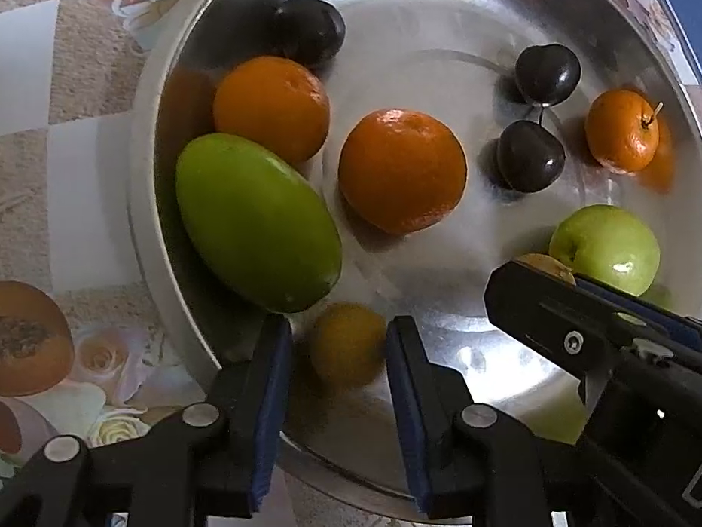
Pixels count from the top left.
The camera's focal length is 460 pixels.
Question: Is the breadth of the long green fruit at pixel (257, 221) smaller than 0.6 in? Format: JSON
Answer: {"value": false}

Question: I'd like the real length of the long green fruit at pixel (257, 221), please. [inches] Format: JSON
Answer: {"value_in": 2.2}

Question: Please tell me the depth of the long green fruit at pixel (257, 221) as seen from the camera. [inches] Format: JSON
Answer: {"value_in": 4.5}

